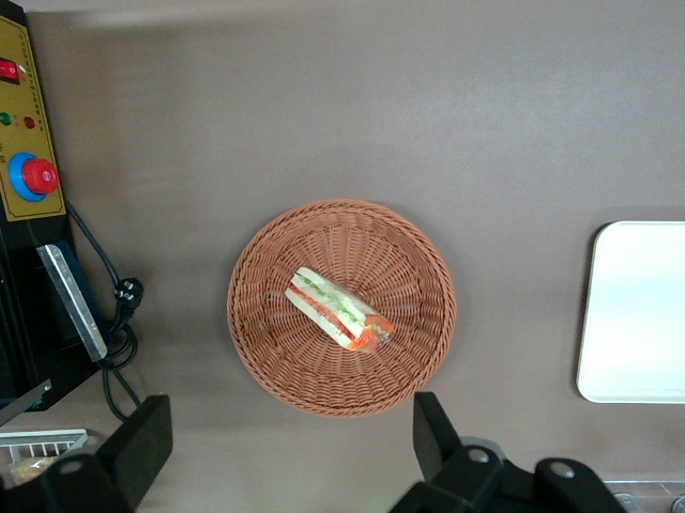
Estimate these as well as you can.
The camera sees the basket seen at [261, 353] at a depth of fifty-seven centimetres.
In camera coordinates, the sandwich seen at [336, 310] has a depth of forty-nine centimetres.
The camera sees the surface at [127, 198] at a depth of fifty-seven centimetres.
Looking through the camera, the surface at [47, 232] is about fifty-three centimetres away.
